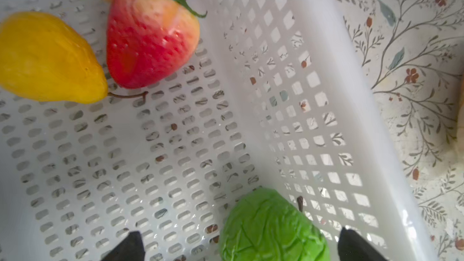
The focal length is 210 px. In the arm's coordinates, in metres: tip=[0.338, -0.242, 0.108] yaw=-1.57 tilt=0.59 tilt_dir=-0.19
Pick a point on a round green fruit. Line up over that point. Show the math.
Round green fruit: at (274, 248)
Spot straight below the gripper: (230, 209)
Gap right in the image ≈ 0.023 m
Gap up in the image ≈ -0.014 m
Image right, in the arm's axes = (cos(yaw), sin(yaw)) = (cos(-1.57), sin(-1.57)) = (0.001, -1.000)
Image up, in the arm's axes = (-sin(yaw), cos(yaw)) = (1.000, 0.001)
Move = gap right × image right + gap up × image up = 0.023 × (0.001, -1.000) + (-0.014) × (1.000, 0.001) = (-0.014, -0.023) m
New position = tip + move = (0.338, -0.242) + (-0.014, -0.023) = (0.324, -0.265) m
Length of the move = √((-0.014)² + (-0.023)²) = 0.027 m
Lined up before moving (within 0.02 m)? 0.027 ≥ 0.02, so no
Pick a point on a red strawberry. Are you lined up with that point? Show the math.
Red strawberry: at (153, 23)
Spot straight below the gripper: (230, 209)
Gap right in the image ≈ -0.049 m
Gap up in the image ≈ 0.112 m
Image right, in the arm's axes = (cos(yaw), sin(yaw)) = (cos(-1.57), sin(-1.57)) = (0.001, -1.000)
Image up, in the arm's axes = (-sin(yaw), cos(yaw)) = (1.000, 0.001)
Move = gap right × image right + gap up × image up = -0.049 × (0.001, -1.000) + 0.112 × (1.000, 0.001) = (0.112, 0.049) m
New position = tip + move = (0.338, -0.242) + (0.112, 0.049) = (0.450, -0.193) m
Length of the move = √(0.112² + 0.049²) = 0.122 m
Lined up (within 0.02 m)? 0.122 ≥ 0.02, so no
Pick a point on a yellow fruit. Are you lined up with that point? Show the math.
Yellow fruit: at (39, 59)
Spot straight below the gripper: (230, 209)
Gap right in the image ≈ -0.112 m
Gap up in the image ≈ 0.088 m
Image right, in the arm's axes = (cos(yaw), sin(yaw)) = (cos(-1.57), sin(-1.57)) = (0.001, -1.000)
Image up, in the arm's axes = (-sin(yaw), cos(yaw)) = (1.000, 0.001)
Move = gap right × image right + gap up × image up = -0.112 × (0.001, -1.000) + 0.088 × (1.000, 0.001) = (0.088, 0.112) m
New position = tip + move = (0.338, -0.242) + (0.088, 0.112) = (0.426, -0.130) m
Length of the move = √(0.088² + 0.112²) = 0.142 m
Lined up (within 0.02 m)? 0.142 ≥ 0.02, so no
